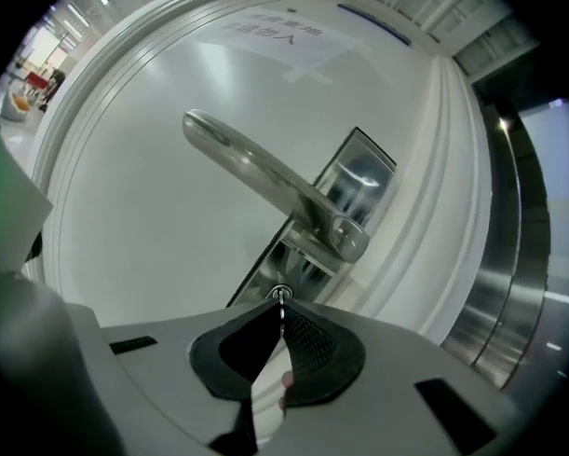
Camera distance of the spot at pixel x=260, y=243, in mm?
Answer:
137
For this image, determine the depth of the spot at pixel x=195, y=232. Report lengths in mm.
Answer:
132
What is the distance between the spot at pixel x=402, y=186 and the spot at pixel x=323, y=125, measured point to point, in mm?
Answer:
118
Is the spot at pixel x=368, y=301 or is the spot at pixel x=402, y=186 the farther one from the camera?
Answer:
spot at pixel x=402, y=186
